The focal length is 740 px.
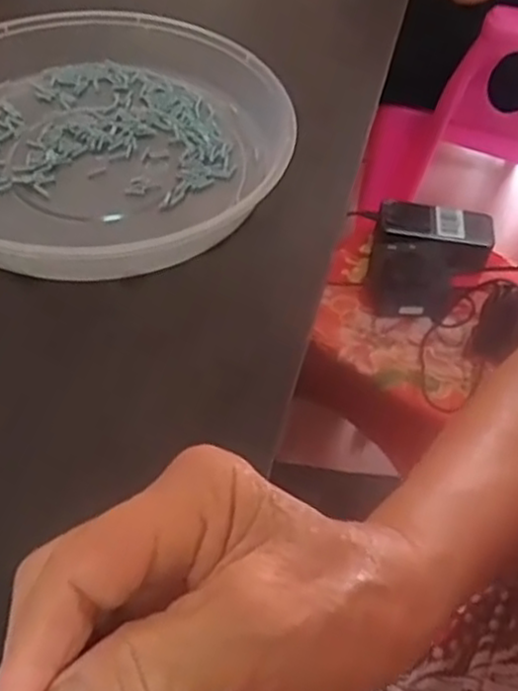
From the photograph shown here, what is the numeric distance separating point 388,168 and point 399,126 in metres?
0.089

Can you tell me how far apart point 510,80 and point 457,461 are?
0.813 m

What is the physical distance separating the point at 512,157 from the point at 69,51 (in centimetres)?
77.4

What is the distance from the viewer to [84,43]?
519mm

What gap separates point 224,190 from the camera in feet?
1.460

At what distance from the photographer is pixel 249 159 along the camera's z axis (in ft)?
1.508

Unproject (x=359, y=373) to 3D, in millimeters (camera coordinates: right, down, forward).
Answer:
(103, 26, 758)

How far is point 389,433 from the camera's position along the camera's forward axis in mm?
771

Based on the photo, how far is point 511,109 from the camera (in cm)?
99.8

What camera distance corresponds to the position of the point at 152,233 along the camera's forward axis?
16.69 inches

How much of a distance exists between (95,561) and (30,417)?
0.163 metres

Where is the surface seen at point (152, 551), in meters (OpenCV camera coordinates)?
(-0.027, 0.052, 0.196)

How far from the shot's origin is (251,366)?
0.380m

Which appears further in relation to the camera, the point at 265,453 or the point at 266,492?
the point at 265,453

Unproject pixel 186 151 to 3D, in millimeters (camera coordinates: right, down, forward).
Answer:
(-46, -124, 458)

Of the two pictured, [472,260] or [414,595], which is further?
[472,260]

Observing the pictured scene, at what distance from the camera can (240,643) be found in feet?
0.600

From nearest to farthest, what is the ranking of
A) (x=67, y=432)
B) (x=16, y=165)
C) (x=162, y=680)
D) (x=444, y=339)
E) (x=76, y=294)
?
(x=162, y=680) < (x=67, y=432) < (x=76, y=294) < (x=16, y=165) < (x=444, y=339)

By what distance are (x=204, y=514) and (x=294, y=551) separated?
0.025 metres

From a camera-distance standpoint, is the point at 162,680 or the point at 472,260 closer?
the point at 162,680

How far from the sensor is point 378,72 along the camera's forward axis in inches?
23.10

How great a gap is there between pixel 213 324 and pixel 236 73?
0.657 ft

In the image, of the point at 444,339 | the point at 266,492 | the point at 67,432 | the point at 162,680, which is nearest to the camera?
the point at 162,680
